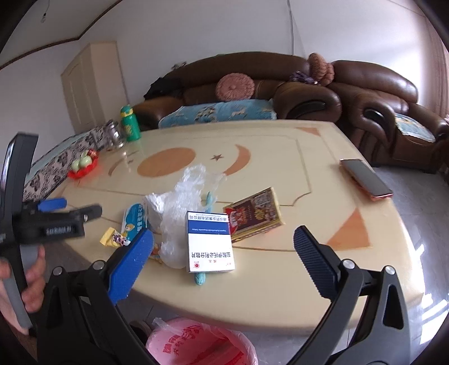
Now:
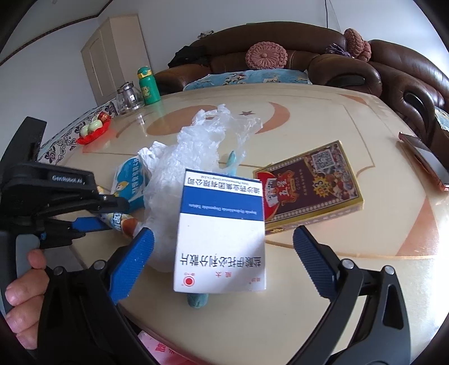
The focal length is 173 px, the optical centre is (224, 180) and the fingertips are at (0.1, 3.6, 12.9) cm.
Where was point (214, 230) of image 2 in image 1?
[205, 240]
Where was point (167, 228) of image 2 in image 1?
[178, 243]
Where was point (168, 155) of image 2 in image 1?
[172, 202]
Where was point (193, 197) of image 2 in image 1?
[193, 225]
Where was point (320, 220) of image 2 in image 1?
[260, 232]
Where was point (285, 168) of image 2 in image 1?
[240, 205]
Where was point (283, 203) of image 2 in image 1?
[239, 225]
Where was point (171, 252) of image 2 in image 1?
[183, 255]
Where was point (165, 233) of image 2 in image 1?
[178, 246]
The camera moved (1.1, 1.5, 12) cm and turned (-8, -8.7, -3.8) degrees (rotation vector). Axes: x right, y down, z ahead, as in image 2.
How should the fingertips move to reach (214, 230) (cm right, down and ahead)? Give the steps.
In image 1: (205, 240)
Lens distortion: too large to triangulate
Depth ≈ 10.7 cm
Right of the camera = (x − centre x) × depth / focal length = (214 − 224) × 10.7 / 173 = -0.6 cm
Down from the camera = (y − centre y) × depth / focal length = (230 − 180) × 10.7 / 173 = 3.1 cm
From the fingertips = (right, down, depth) − fingertips = (-0.6, 3.1, 10.7) − (0.1, 3.6, 12.9) = (-0.7, -0.5, -2.2) cm
Would the fingertips close on that exact spot? maybe
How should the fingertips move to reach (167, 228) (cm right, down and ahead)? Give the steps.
In image 1: (178, 243)
Lens distortion: small
Corrected for the turn = (178, 243) rotated by (8, 8.7, 3.8) degrees = (203, 213)
Disparity in x = 203 − 167 = 36 px
Pixels from centre = 203 − 224 = -21 px
Depth = (focal length × move right − pixels from centre × move ahead) / disparity = (173 × 1.1 − (-21) × 12) / 36 = (190.3 − (-252)) / 36 = 442.3 / 36 = 12.3 cm
Right of the camera ≈ -4.4 cm
Down from the camera ≈ 3.7 cm
From the fingertips = (right, down, depth) − fingertips = (-4.4, 3.7, 12.3) − (0.1, 3.6, 12.9) = (-4.5, 0.1, -0.6) cm
Would the fingertips close on that exact spot? maybe
